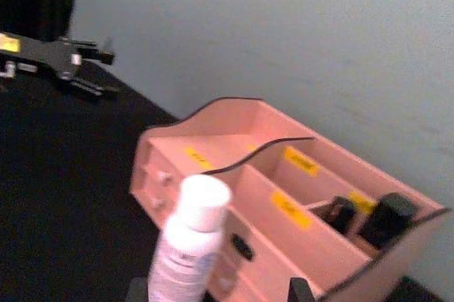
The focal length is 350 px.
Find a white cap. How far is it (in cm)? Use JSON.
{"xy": [206, 196], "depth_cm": 23.1}
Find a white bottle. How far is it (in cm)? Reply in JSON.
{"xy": [190, 240], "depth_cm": 23.6}
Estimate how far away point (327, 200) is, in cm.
37.3
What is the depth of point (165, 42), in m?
0.736
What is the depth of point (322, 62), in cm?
50.4
